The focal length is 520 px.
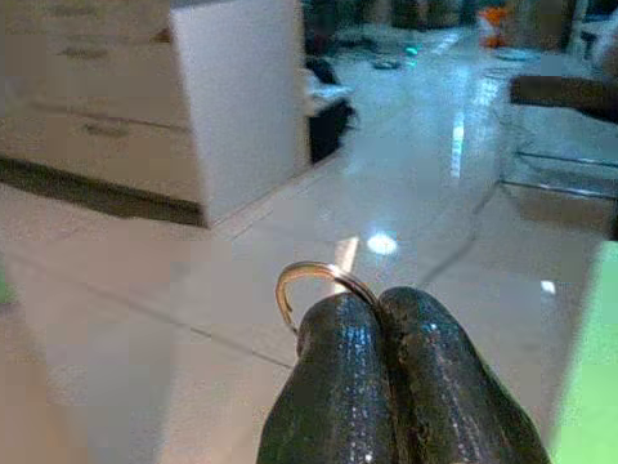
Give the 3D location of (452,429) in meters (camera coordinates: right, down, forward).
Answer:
(0.017, 0.023, 0.059)

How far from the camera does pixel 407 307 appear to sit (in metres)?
0.083

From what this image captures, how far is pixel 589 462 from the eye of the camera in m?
0.293

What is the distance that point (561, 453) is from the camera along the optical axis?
301mm

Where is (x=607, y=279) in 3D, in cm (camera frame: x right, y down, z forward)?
(27.3, 4.3, 46.3)

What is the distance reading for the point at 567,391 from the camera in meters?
0.345

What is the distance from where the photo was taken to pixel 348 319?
0.265ft

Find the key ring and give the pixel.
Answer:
(317, 284)

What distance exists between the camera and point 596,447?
0.990 ft

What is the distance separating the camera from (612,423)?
1.043ft

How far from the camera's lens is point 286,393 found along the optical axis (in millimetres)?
69
